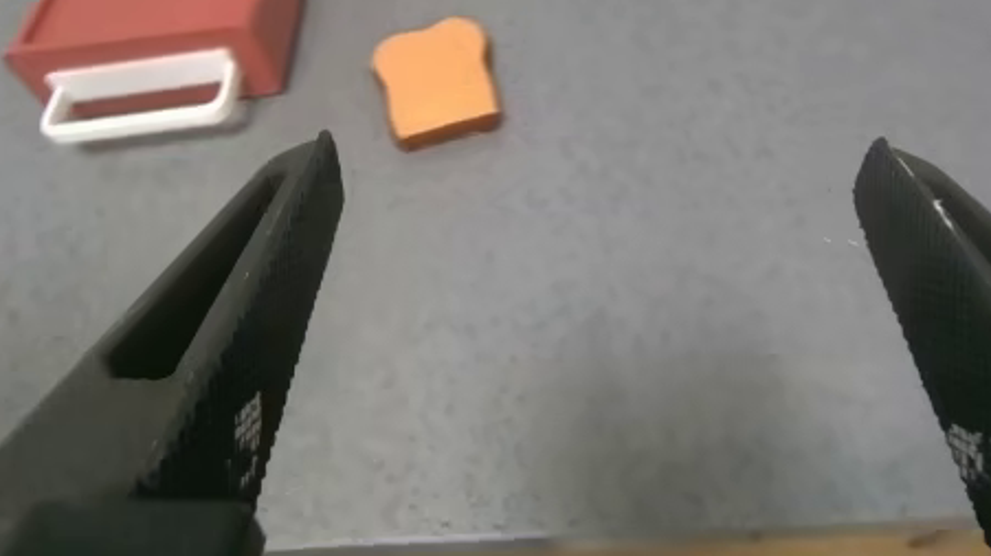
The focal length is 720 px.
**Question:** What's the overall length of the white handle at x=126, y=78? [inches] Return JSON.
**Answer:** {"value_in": 6}

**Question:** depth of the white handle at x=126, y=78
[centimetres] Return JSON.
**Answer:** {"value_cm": 56}

